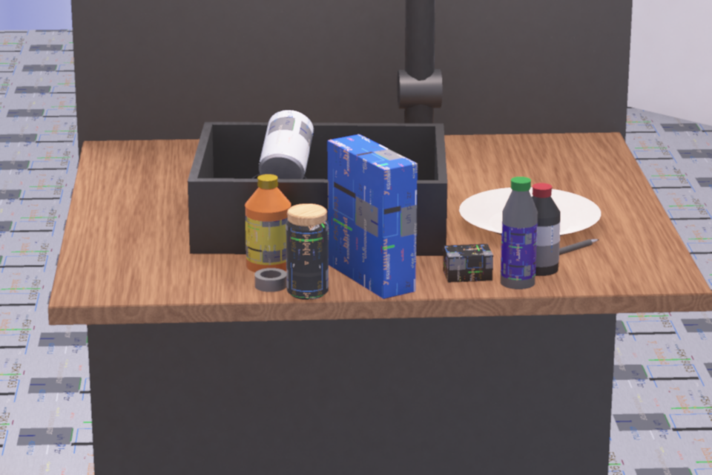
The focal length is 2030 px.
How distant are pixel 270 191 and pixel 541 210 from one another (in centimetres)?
40.8

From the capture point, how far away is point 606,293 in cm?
302.3

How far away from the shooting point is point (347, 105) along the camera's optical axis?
369.8 cm

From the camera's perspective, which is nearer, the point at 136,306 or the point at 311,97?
the point at 136,306

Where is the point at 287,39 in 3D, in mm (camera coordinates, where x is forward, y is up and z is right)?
(3647, 354, -123)

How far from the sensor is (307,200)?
313.5 cm

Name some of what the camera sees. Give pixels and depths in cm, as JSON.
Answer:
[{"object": "can", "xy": [286, 145], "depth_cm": 323.1}]

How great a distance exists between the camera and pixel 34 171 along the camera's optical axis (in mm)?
6136

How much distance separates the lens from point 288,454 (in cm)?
394.3

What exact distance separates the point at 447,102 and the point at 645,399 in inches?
48.49

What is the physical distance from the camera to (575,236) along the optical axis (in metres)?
3.245

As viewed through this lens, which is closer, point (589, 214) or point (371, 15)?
point (589, 214)

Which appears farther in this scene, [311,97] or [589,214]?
[311,97]

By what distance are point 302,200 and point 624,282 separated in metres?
0.508

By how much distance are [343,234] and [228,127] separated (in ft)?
1.381

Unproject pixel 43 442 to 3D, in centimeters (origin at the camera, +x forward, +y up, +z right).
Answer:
(444.2, -44.8, -68.3)

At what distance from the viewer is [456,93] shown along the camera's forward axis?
145.73 inches

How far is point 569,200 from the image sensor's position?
3.351 m
